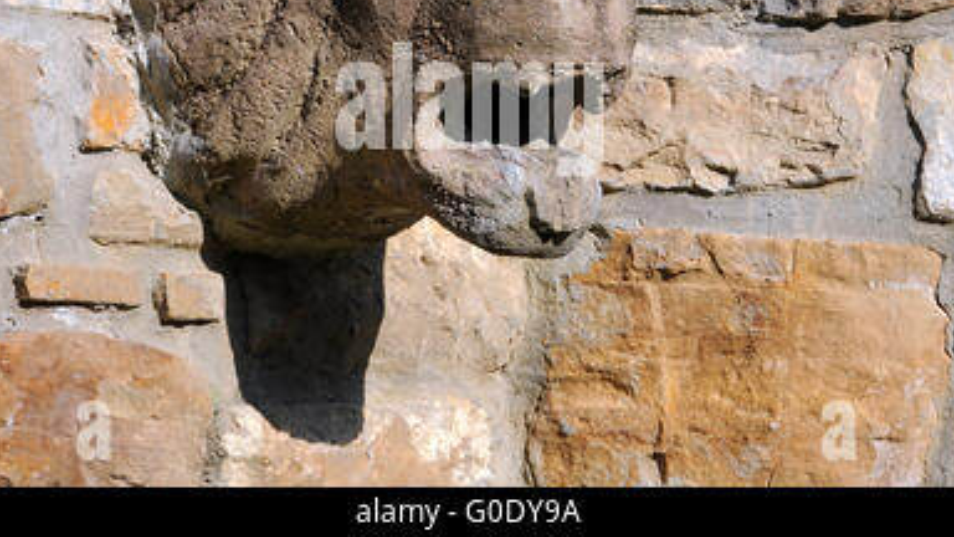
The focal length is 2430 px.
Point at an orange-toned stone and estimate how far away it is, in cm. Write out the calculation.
Position in the image: (744, 366)
Endpoints: (545, 386), (942, 346)
Apparent size = sqrt((942 - 545)^2 + (386 - 346)^2) = 399 px
Actual size ≈ 28.9 cm
Distance from the camera = focal length * actual size / apparent size = 2430 * 28.9 / 399 = 176.0 cm
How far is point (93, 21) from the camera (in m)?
1.539
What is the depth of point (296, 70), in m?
1.473
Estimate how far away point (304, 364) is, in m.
1.633
